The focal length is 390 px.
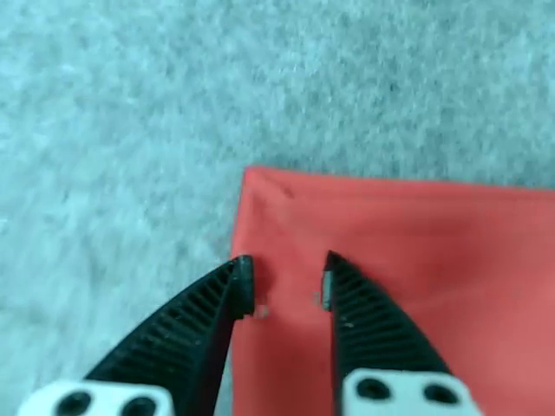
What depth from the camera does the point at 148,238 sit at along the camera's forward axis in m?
0.13

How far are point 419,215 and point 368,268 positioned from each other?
2.3cm

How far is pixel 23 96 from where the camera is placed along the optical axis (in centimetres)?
11.7

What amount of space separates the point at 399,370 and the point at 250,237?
0.196ft

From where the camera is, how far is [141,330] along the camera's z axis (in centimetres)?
9.3

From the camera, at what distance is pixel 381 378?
0.08 meters

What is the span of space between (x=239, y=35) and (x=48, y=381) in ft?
0.44

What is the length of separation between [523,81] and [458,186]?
0.05 metres

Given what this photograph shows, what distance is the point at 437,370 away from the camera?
0.08 meters

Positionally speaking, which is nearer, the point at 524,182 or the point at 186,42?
the point at 186,42

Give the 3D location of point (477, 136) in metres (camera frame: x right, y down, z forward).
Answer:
(0.072, -0.023, 0.136)

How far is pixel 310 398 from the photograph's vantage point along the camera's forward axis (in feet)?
0.44

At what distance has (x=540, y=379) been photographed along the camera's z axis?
0.454 ft

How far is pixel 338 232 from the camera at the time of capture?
125 mm

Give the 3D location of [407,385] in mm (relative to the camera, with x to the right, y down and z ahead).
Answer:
(27, 35, 76)

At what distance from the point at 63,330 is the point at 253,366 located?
0.215 ft

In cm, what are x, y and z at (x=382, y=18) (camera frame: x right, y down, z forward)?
(3.6, -5.8, 12.4)

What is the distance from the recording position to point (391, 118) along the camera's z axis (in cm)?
13.1

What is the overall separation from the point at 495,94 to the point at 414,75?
1.17 inches
